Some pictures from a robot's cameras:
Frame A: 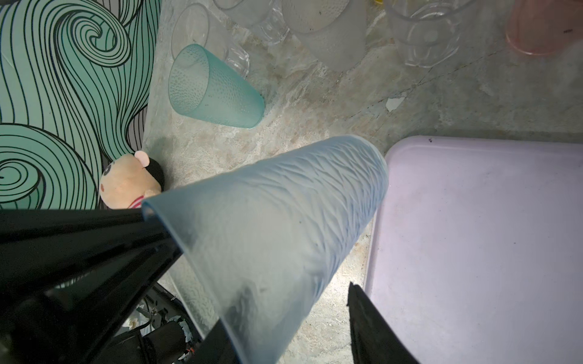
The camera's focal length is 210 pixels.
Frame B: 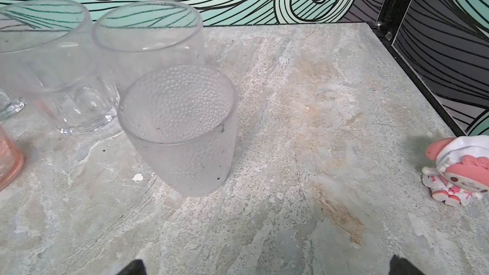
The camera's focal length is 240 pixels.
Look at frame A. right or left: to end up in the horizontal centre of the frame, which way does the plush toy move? right
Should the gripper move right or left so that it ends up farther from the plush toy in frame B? left
